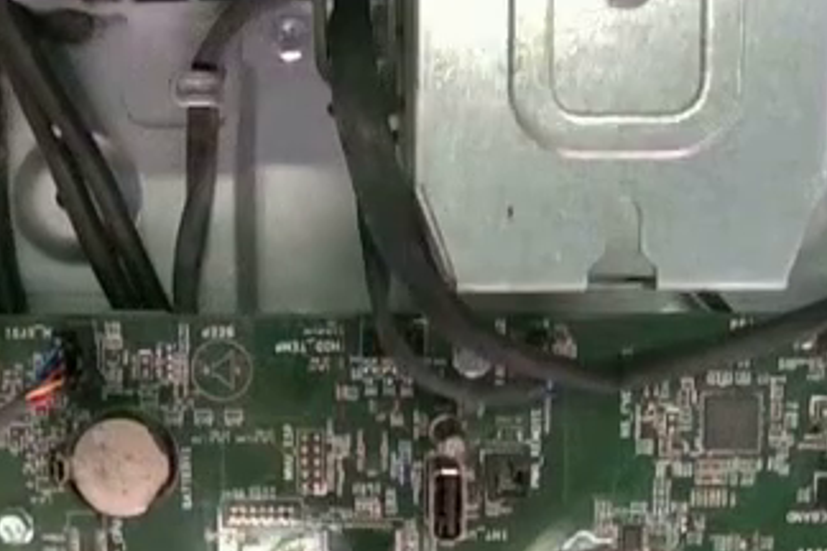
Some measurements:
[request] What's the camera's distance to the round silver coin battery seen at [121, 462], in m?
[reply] 0.203 m
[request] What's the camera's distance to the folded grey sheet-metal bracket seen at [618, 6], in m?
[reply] 0.116 m
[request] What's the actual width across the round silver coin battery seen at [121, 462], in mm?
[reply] 21 mm
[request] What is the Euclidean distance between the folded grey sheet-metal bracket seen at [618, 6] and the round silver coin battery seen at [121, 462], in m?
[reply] 0.129 m
